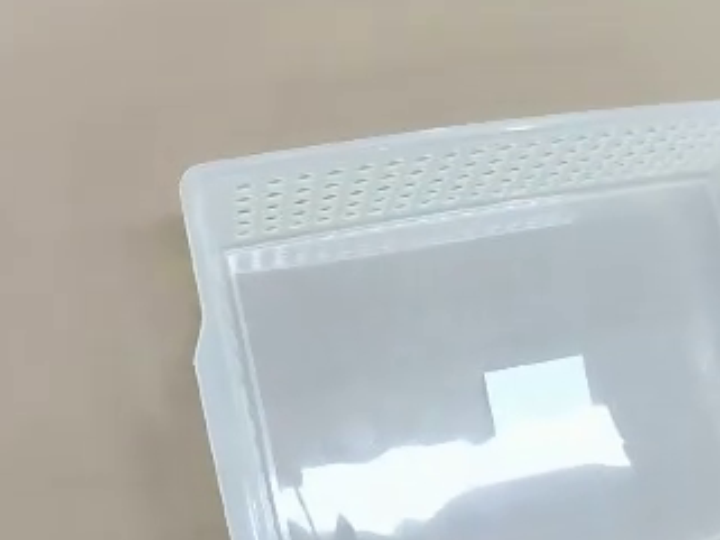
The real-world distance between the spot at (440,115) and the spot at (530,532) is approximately 20.1 cm.
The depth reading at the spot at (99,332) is 34.4 cm.
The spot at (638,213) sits 39.4 cm from the camera.
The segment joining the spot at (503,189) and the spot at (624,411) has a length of 11.9 cm.
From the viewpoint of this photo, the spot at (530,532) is 34.8 cm away.
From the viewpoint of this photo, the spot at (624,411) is 36.8 cm away.
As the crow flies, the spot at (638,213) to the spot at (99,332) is 26.4 cm.
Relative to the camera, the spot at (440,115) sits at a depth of 38.9 cm.
